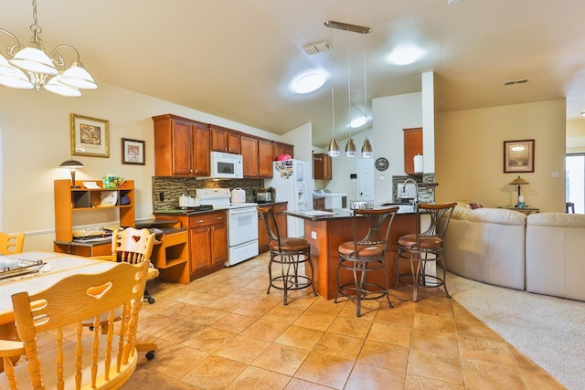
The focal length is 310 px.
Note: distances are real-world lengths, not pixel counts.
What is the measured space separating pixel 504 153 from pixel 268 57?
17.7 feet

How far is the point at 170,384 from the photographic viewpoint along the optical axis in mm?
1916

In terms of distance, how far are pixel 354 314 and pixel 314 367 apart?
92 cm

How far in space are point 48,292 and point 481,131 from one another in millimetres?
7565

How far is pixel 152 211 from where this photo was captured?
4129mm

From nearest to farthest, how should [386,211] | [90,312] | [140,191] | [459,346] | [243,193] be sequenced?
[90,312], [459,346], [386,211], [140,191], [243,193]

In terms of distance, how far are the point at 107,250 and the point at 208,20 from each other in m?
2.52

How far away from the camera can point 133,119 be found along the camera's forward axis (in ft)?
12.7

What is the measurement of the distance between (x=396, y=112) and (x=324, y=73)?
167cm

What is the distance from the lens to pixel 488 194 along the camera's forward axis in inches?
258

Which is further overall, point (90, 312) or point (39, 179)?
point (39, 179)

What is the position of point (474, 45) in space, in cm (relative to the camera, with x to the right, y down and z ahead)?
(225, -185, 377)

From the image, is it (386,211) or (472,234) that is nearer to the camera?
(386,211)

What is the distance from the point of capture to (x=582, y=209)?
307 inches

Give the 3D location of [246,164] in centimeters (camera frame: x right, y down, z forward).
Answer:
(-85, -55, 559)

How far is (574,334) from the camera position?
244 cm

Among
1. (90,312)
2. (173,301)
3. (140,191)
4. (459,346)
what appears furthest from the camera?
(140,191)

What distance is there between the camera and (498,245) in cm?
351

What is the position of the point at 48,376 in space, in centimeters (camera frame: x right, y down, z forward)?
(-100, 74, 125)

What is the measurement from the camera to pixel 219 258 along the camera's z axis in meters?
4.47

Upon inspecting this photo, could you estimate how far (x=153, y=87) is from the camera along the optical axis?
3.91 meters

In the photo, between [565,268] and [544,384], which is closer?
[544,384]

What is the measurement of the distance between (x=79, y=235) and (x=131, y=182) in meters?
0.75
